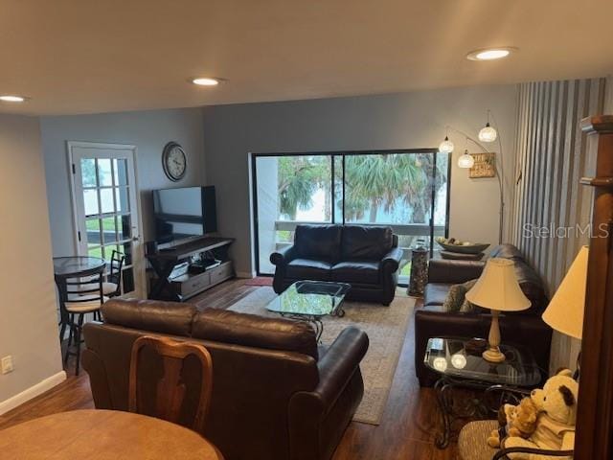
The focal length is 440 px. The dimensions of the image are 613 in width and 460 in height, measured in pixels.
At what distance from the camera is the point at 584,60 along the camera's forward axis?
1.85 metres

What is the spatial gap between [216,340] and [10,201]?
2026mm

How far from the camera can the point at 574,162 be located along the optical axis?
281cm

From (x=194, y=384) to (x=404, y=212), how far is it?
15.0ft

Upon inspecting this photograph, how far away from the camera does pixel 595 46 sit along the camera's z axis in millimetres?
1621

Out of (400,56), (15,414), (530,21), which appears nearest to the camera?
(530,21)

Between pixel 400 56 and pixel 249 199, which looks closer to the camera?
pixel 400 56

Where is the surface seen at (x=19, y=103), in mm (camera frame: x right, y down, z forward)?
(-1786, -784, 2762)

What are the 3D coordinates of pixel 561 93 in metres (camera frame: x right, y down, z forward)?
(1.87, -1.00, 3.25)

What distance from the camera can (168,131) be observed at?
6.20 m

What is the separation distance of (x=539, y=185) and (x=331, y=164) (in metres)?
3.26

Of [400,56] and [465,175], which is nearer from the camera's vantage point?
[400,56]

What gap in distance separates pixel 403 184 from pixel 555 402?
4725 mm

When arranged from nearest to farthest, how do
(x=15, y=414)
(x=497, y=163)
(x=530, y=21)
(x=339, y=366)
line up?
1. (x=530, y=21)
2. (x=339, y=366)
3. (x=15, y=414)
4. (x=497, y=163)

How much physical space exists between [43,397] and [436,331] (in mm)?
3087

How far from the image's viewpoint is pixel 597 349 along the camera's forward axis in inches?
37.6

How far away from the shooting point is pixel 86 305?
3.94 m

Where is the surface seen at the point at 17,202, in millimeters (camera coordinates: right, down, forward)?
(-2146, -203, 3297)

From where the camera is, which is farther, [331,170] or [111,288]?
[331,170]

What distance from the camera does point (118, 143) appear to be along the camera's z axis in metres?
5.27

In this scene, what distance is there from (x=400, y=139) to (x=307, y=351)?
14.5ft

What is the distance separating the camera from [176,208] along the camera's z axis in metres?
6.07

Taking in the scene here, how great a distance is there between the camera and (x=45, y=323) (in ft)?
11.7
